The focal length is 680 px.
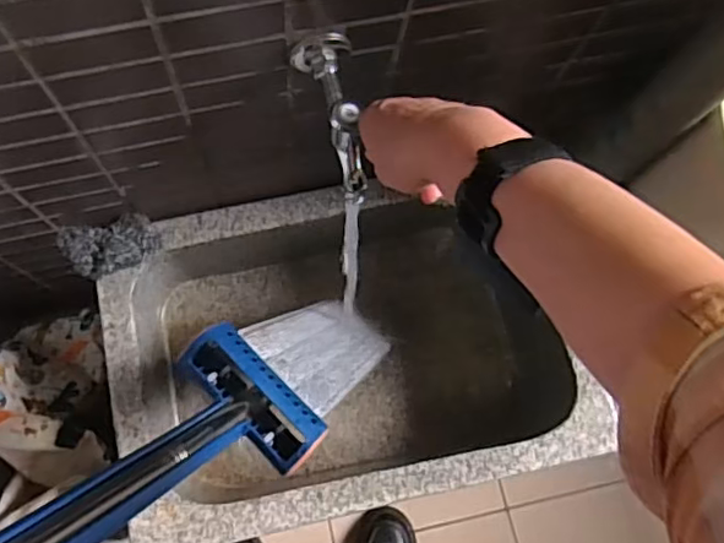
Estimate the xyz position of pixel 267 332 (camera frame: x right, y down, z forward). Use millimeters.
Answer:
(-94, 58, 661)

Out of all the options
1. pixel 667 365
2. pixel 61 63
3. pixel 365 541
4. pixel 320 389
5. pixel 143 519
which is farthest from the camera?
pixel 365 541

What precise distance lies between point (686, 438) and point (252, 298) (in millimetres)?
857

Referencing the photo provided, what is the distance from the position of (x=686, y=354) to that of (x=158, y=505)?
2.264 feet

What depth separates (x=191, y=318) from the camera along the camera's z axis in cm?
104.3

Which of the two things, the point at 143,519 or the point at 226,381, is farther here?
the point at 143,519

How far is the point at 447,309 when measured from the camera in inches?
41.22

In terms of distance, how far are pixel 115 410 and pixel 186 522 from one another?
155mm

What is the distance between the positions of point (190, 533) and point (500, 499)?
62.3cm

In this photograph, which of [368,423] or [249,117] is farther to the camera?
[368,423]

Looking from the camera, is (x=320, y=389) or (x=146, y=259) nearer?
(x=320, y=389)

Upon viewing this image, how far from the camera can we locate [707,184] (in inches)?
29.47

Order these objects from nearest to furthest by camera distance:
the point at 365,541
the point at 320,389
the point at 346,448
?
the point at 320,389, the point at 346,448, the point at 365,541

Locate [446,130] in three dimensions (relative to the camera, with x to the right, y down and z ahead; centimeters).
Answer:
(4.6, -8.0, 38.4)

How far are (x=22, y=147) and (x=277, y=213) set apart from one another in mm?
343

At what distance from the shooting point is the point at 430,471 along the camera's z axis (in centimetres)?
83.8

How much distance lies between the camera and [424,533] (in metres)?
1.266

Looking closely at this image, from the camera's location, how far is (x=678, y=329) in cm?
25.3

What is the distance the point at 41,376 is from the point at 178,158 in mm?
460

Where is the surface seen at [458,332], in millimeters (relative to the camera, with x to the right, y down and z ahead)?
(140, 89, 1052)

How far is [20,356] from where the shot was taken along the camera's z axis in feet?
3.260

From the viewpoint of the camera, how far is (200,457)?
47.5cm

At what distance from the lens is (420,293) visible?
1046mm
